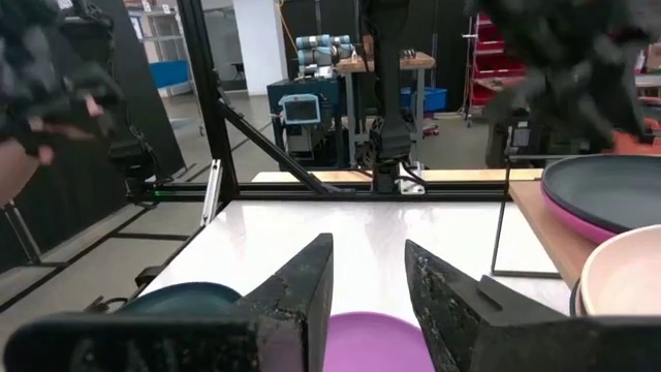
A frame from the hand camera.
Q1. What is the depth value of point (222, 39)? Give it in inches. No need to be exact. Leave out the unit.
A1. 203

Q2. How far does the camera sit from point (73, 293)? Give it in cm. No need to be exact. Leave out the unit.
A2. 170

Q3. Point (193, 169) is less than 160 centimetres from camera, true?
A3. no

